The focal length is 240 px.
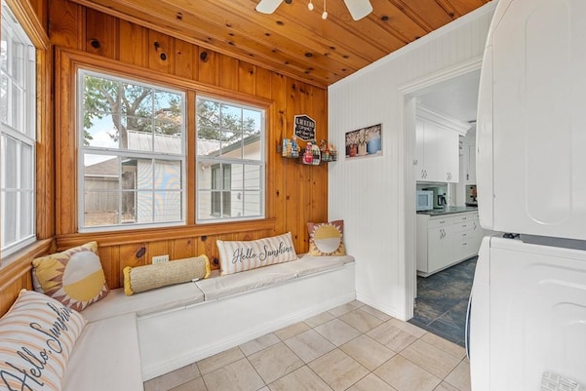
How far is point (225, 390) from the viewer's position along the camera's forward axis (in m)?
1.57

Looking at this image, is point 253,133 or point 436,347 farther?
point 253,133

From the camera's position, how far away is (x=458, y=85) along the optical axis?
8.95ft

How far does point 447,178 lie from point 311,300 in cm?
319

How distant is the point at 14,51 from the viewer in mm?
1439

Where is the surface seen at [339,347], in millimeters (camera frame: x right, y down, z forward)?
(376, 1212, 1968)

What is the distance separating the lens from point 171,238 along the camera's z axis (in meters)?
2.16

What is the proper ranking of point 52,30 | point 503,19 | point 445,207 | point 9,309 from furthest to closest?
point 445,207, point 52,30, point 9,309, point 503,19

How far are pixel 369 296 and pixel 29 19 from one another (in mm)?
3395

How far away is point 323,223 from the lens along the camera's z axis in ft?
9.65

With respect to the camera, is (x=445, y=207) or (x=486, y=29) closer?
(x=486, y=29)

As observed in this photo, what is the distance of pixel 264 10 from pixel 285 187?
1.73 meters

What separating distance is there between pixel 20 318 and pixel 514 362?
1.98m

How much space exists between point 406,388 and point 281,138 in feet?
7.91

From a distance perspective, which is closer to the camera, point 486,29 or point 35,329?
point 35,329

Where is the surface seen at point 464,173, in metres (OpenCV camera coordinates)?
(3.54, -0.47, 4.99)

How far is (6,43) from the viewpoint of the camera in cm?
135

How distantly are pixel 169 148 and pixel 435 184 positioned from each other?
4.27m

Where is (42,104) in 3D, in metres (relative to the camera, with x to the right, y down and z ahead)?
(-1.66, -0.60, 1.62)

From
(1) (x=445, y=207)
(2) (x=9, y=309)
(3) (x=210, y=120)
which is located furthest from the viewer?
(1) (x=445, y=207)

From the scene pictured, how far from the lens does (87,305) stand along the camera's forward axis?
62.6 inches

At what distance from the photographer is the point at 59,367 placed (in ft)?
3.29

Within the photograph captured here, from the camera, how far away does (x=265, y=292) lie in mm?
2153
